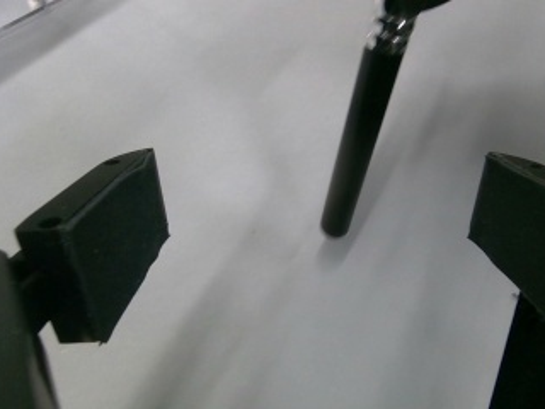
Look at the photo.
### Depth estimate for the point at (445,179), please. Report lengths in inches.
The camera is 7.8 inches from the point at (445,179).

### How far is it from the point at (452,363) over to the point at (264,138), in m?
Around 0.136 meters, point to point.

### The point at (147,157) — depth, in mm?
Maybe 95 millimeters.

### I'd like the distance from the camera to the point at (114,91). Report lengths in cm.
Somewhere near 19.0 centimeters.

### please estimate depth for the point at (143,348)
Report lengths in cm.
13.9 centimeters from the camera.

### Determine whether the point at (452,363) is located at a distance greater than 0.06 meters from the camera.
Yep.

